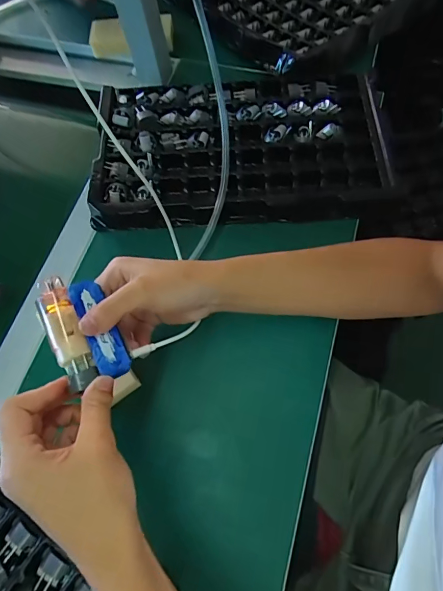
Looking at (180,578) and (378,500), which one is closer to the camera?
(180,578)

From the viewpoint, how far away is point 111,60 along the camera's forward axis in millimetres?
616

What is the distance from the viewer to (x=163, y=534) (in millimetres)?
365

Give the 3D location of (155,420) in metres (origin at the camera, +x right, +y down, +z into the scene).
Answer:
(-0.064, 0.120, 0.401)

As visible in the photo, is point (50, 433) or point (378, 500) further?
point (378, 500)

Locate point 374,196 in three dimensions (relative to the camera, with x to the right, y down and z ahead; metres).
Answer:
(0.168, -0.109, 0.436)

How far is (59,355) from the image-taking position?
0.307m

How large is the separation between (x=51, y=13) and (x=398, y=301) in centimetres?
71.4

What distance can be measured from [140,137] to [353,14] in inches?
14.03

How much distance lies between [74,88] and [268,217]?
42.2 centimetres

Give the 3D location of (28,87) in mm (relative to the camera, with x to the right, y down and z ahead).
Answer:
(-329, -355, 669)

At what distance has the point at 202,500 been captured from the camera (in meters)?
0.378

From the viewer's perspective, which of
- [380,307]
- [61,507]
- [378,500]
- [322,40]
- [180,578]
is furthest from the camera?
[322,40]

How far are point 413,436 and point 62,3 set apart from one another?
2.734 feet

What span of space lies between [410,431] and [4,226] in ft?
1.921

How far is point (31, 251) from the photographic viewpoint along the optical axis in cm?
52.1

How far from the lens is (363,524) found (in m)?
0.477

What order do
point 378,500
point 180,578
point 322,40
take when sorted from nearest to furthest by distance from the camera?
point 180,578, point 378,500, point 322,40

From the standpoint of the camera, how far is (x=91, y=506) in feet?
0.839

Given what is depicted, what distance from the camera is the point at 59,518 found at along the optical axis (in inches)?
10.03

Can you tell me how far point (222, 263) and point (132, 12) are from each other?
0.355 meters

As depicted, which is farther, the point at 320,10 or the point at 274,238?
the point at 320,10

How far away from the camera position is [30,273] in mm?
496
